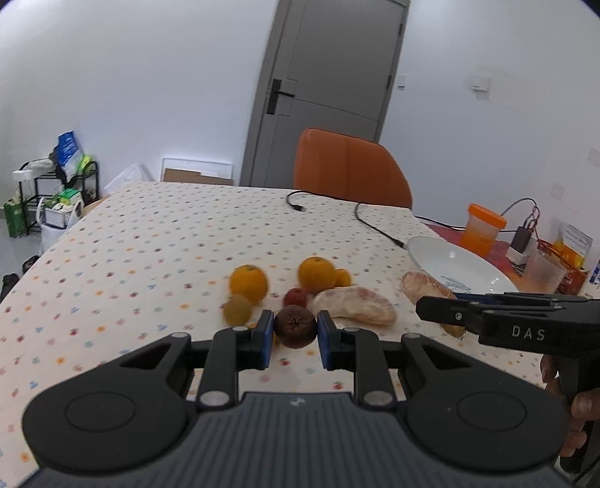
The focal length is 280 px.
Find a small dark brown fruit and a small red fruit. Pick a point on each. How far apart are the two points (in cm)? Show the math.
Small dark brown fruit: at (294, 322), depth: about 14.3 cm
Small red fruit: at (296, 295), depth: about 26.7 cm
Gap in the image plane: about 0.5 cm
Depth gap = 26.7 - 14.3 = 12.4 cm
Total distance = sqrt(gap in the image plane^2 + depth gap^2) = sqrt(0.5^2 + 12.4^2) = 12.4 cm
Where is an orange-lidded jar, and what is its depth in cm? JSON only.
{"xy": [484, 224], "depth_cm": 52.2}
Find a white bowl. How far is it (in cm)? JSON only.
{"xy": [455, 266], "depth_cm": 43.3}
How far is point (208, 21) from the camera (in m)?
1.224
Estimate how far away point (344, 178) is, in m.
0.835
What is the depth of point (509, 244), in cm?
80.3
